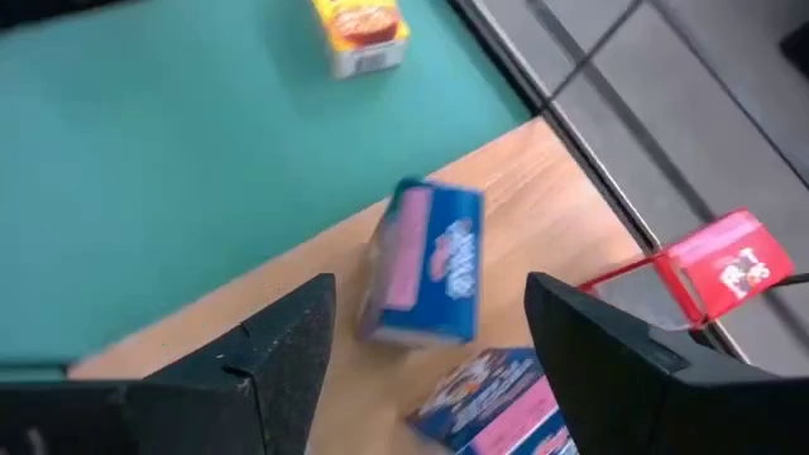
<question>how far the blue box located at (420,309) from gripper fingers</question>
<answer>Distance is 6.7 centimeters.</answer>
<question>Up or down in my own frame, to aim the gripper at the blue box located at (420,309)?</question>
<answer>Go down.</answer>
